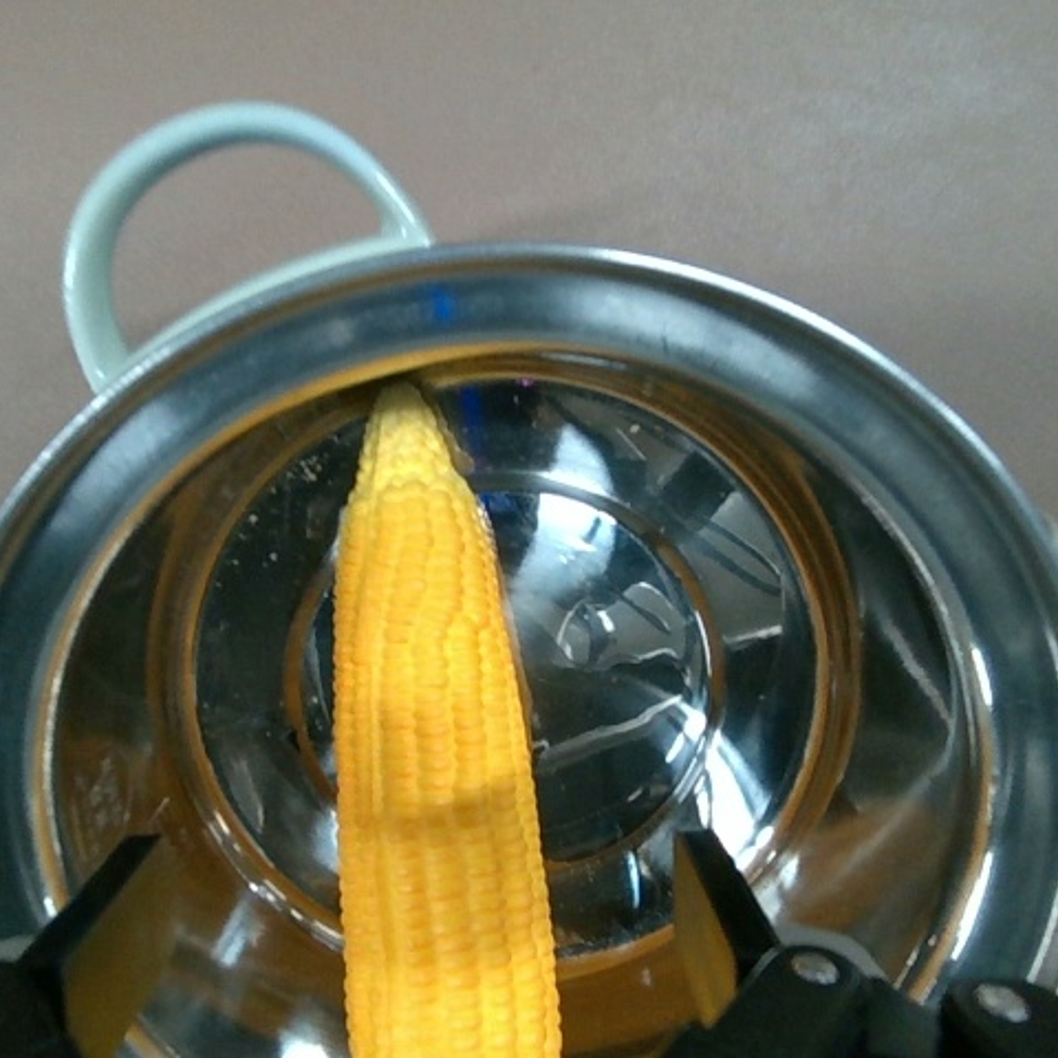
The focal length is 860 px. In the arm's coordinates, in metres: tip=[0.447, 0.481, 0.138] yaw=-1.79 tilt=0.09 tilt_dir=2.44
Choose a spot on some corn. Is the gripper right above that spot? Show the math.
Corn: at (435, 748)
Spot straight below the gripper: (428, 838)
Gap right in the picture ≈ 0.001 m
Gap up in the picture ≈ 0.017 m
Picture right, in the arm's axes = (cos(yaw), sin(yaw)) = (cos(-1.79), sin(-1.79)) = (-0.217, -0.976)
Picture up, in the arm's axes = (-sin(yaw), cos(yaw)) = (0.976, -0.217)
Move = gap right * picture right + gap up * picture up = 0.001 * (-0.217, -0.976) + 0.017 * (0.976, -0.217) = (0.016, -0.005) m
Goal = tip + move = (0.447, 0.481) + (0.016, -0.005) = (0.463, 0.476) m
Distance to move = sqrt(0.016^2 + (-0.005)^2) = 0.017 m
Lined up (within 0.02 m)? 0.017 < 0.02, so yes
